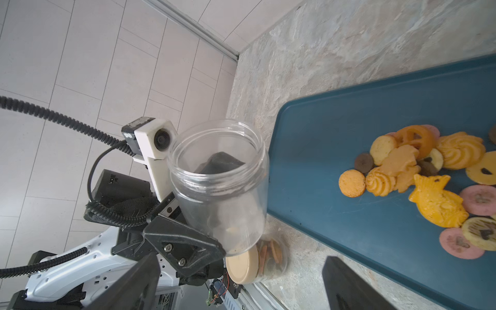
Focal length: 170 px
In 3D, how far are the fingertips from the lid in inches? Just the number.
Answer: 10.4
Report the horizontal and vertical correction that brings the gripper in line with the jar at (260, 264). (in inches) Just the number. Count right and up as positive.
Answer: [+1.5, -8.6]
Measure the sideways offset of the blue tray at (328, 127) from the jaws. (in inches) Just the number. Count right as positive.
Answer: +6.9
how far ahead of the gripper tips is the jar at (260, 264) along its axis
(in inches) Just the number.
Answer: 6.1
How much further along its pointing direction must the tool tip go to reach the level of the blue tray in inches? Just the number.
Answer: 11.2
